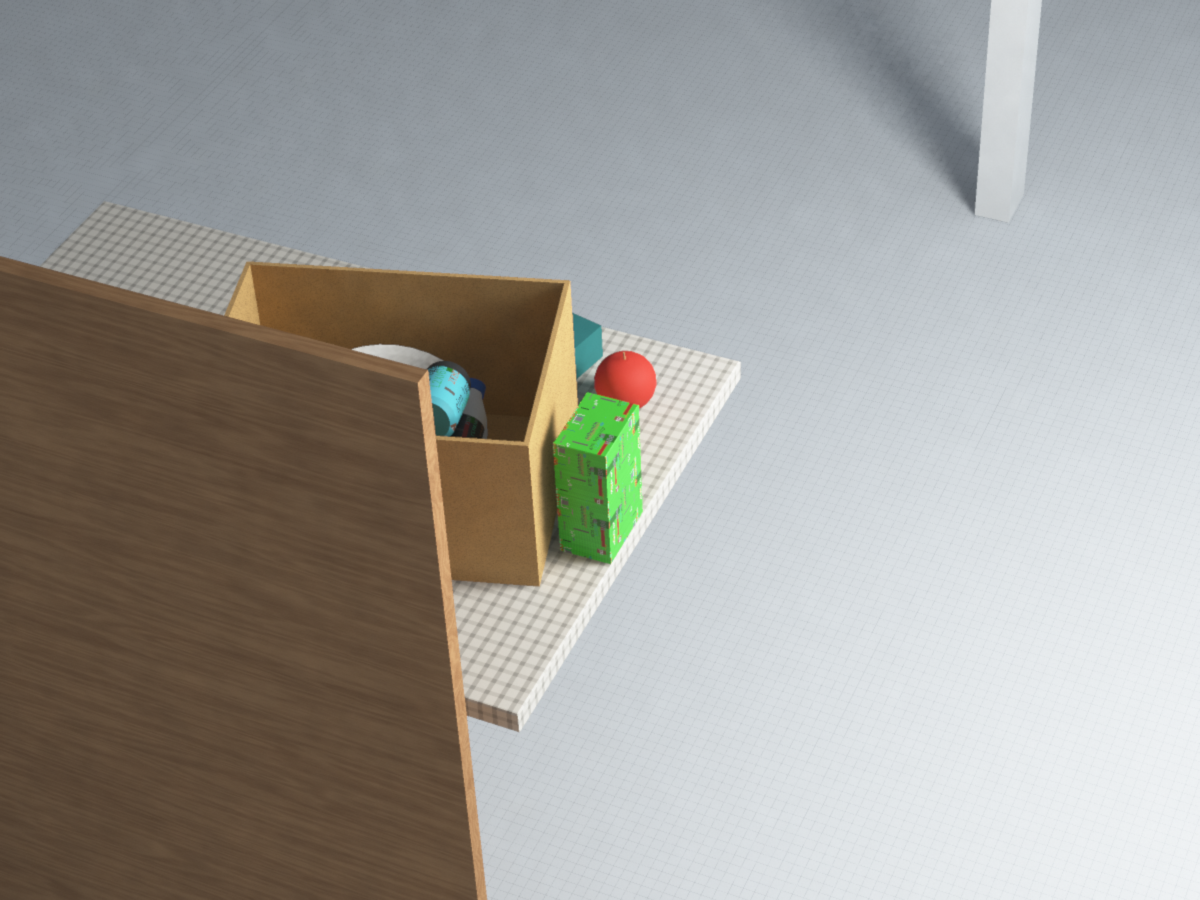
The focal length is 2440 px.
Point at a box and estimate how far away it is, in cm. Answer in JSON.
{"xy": [598, 477], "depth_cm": 278.5}
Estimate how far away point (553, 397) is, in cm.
285.7
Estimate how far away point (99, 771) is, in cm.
286.8
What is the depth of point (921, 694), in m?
3.614
